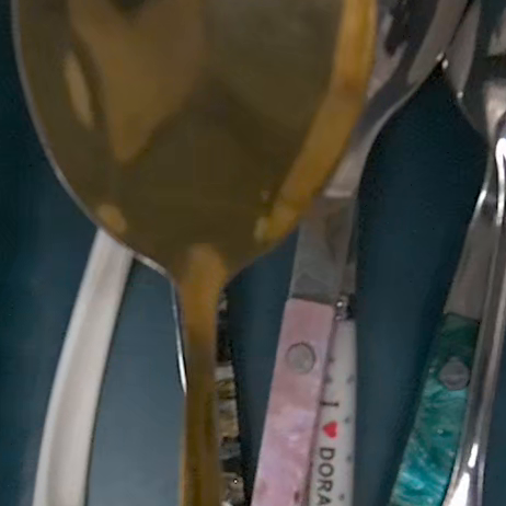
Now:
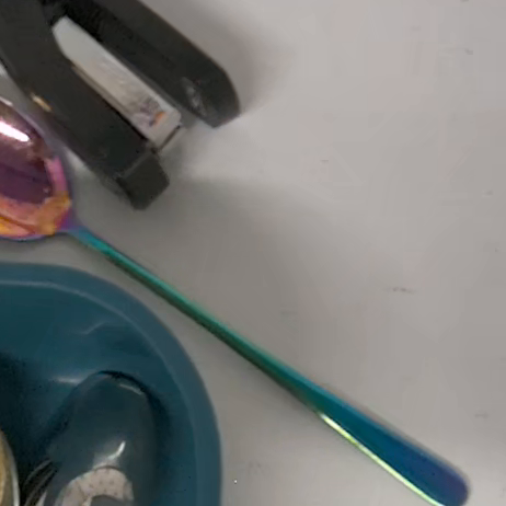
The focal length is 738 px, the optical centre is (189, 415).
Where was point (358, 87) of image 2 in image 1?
out of view
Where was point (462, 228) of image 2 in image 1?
out of view
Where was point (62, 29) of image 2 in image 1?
out of view
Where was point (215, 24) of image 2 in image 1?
out of view
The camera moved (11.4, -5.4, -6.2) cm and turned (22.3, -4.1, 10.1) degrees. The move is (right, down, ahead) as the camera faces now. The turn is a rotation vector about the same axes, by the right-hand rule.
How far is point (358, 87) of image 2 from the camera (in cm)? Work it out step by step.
Same point in image 1: out of view, so can't triangulate
Depth by eye ≈ 24.8 cm
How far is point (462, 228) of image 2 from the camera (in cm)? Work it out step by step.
Same point in image 1: out of view, so can't triangulate
Depth by eye ≈ 23.8 cm
